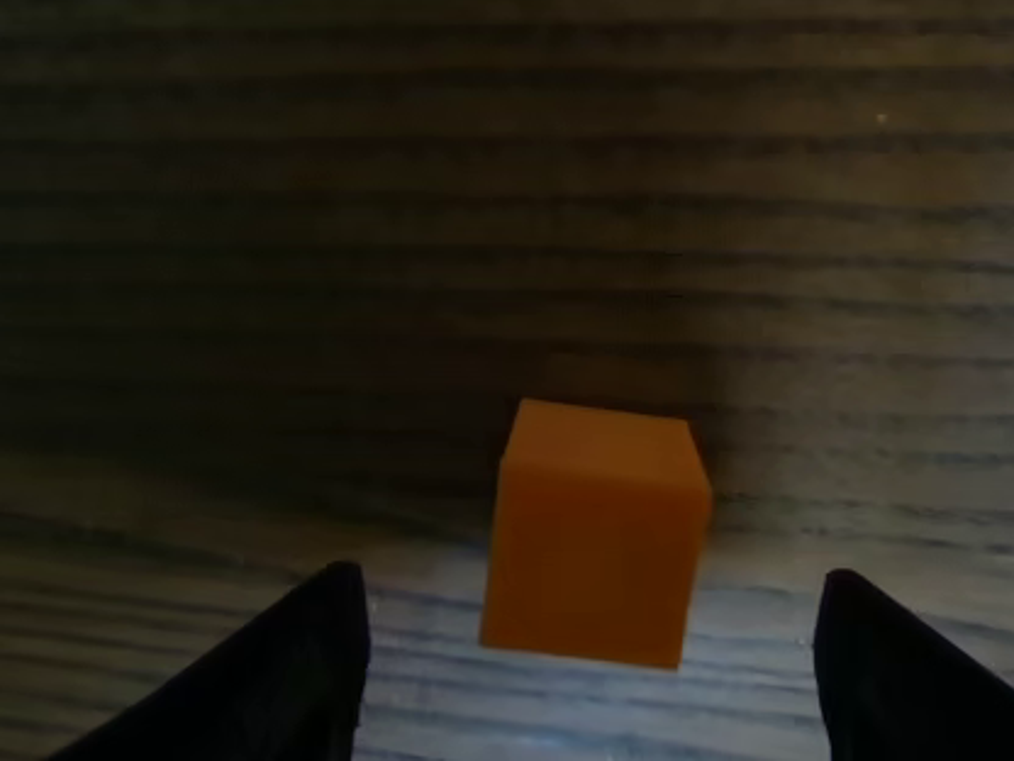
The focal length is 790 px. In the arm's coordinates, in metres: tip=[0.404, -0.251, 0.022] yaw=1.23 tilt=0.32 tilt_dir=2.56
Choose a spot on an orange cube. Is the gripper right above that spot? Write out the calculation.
Orange cube: at (603, 489)
Spot straight below the gripper: (584, 613)
Gap right in the picture: about 0.002 m
Gap up in the picture: about 0.016 m
Picture right, in the arm's axes = (cos(yaw), sin(yaw)) = (cos(1.23), sin(1.23)) = (0.334, 0.942)
Picture up, in the arm's axes = (-sin(yaw), cos(yaw)) = (-0.942, 0.334)
Move = gap right * picture right + gap up * picture up = 0.002 * (0.334, 0.942) + 0.016 * (-0.942, 0.334) = (-0.014, 0.007) m
Goal = tip + move = (0.404, -0.251) + (-0.014, 0.007) = (0.390, -0.244) m
Length of the move = sqrt((-0.014)^2 + 0.007^2) = 0.016 m
Lined up (within 0.02 m)? 0.016 < 0.02, so yes
